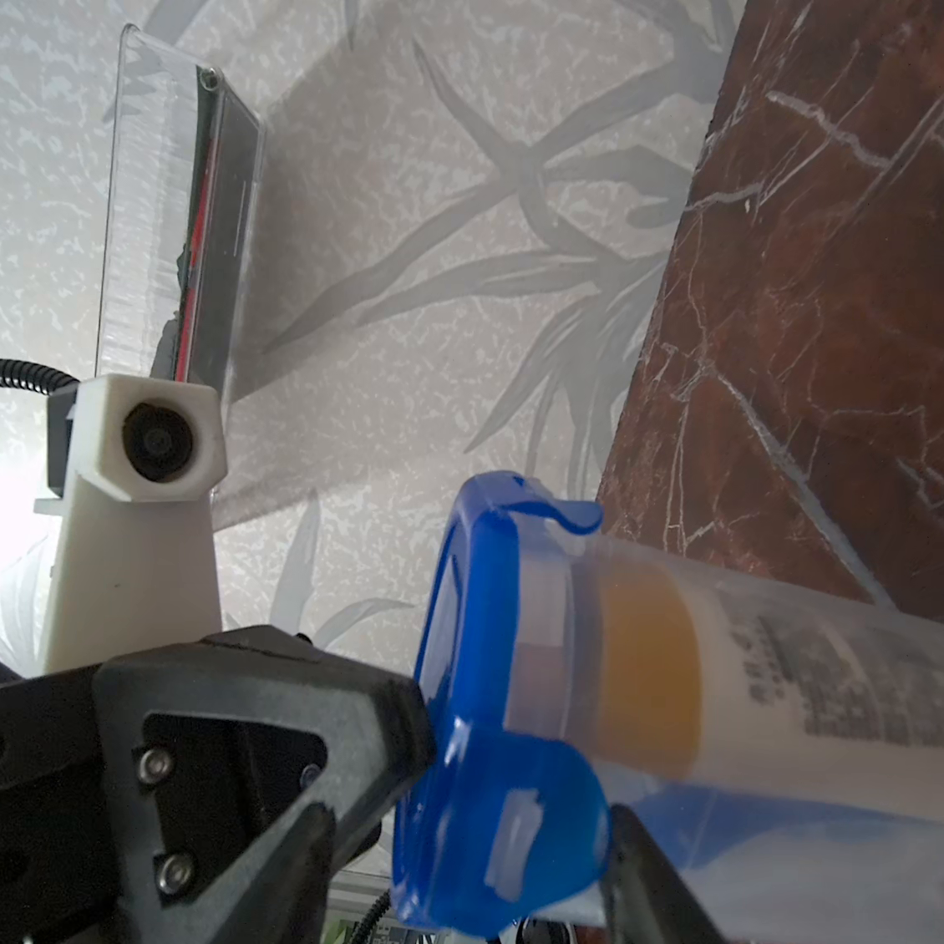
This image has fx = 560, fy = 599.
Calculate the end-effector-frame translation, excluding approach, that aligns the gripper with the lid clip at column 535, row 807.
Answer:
1.2cm right, then 0.3cm up.
